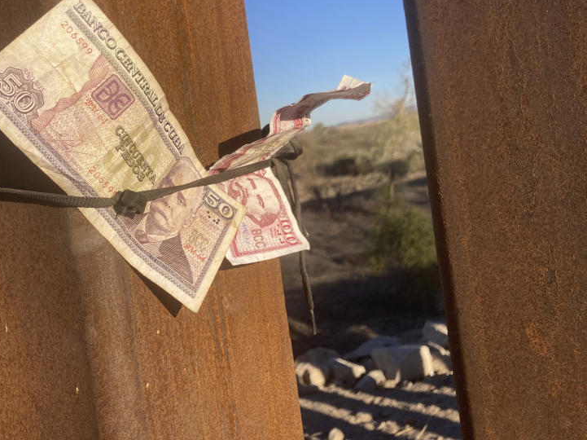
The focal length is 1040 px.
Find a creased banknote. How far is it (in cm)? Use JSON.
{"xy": [109, 142], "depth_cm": 48.5}
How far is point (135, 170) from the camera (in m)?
0.490
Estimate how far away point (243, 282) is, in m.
0.542
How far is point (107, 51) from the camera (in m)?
0.483
